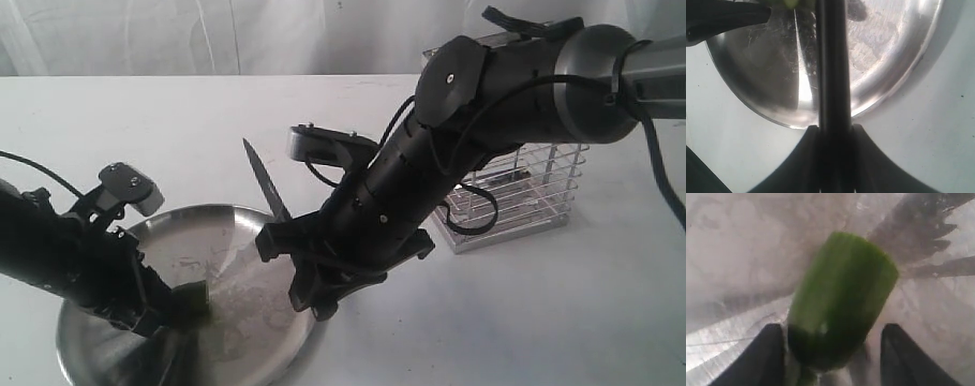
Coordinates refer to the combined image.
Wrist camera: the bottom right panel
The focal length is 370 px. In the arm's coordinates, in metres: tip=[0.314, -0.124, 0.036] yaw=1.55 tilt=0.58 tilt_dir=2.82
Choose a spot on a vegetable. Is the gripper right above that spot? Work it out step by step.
Vegetable: pixel (841, 299)
Spot straight below the gripper: (833, 351)
Error right in the image ≈ 0.001 m
Error up in the image ≈ 0.016 m
Image right, in the arm's axes = (cos(yaw), sin(yaw)) = (cos(1.55), sin(1.55)) = (0.021, 1.000)
Image up, in the arm's axes = (-sin(yaw), cos(yaw)) = (-1.000, 0.021)
Move = error right × image right + error up × image up = 0.001 × (0.021, 1.000) + 0.016 × (-1.000, 0.021) = (-0.016, 0.001) m
Target = tip + move = (0.314, -0.124) + (-0.016, 0.001) = (0.298, -0.123) m
Distance to move = √((-0.016)² + 0.001²) = 0.016 m
Lined up (within 0.02 m)? 0.016 < 0.02, so yes
